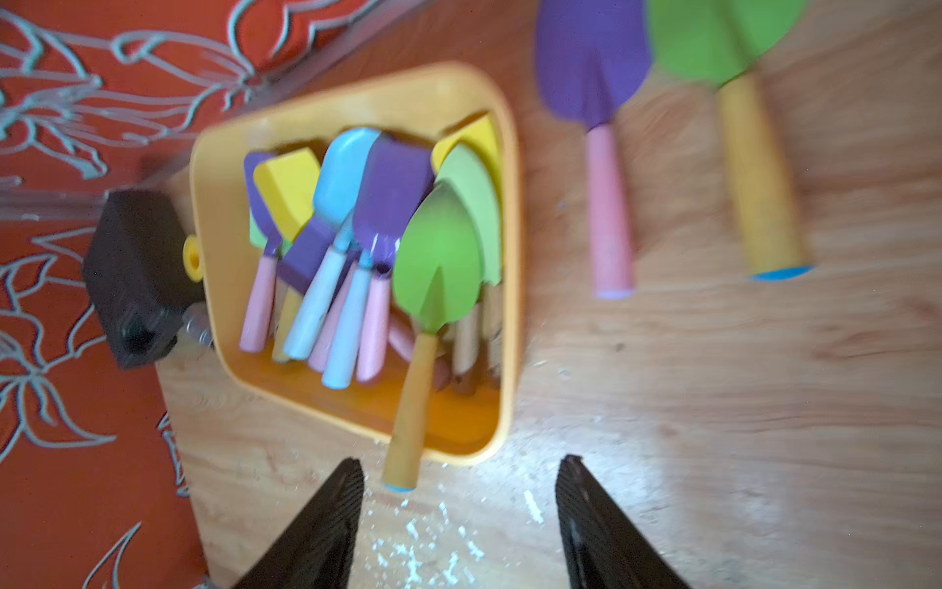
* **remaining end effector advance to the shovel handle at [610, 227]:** 13.4 centimeters
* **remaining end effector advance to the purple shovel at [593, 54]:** 19.2 centimeters
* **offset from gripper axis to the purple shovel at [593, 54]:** 8.4 centimeters to the right and 11.9 centimeters up
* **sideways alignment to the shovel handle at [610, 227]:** 9.0 centimeters to the right
